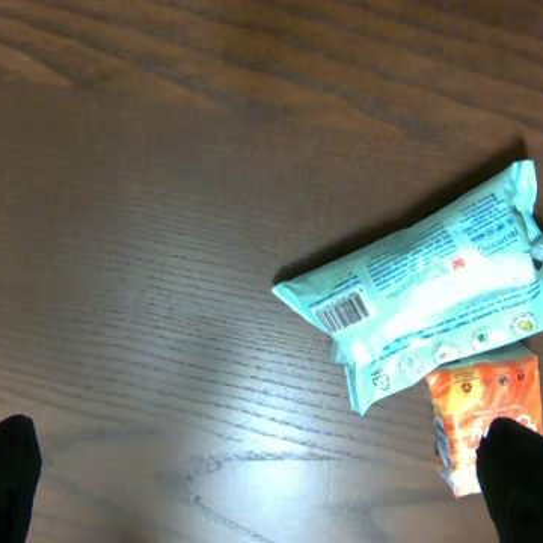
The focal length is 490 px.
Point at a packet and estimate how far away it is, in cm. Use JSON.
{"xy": [483, 386], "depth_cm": 23.5}
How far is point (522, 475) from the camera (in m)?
0.080
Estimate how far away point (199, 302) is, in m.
0.263
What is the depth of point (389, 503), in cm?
29.2
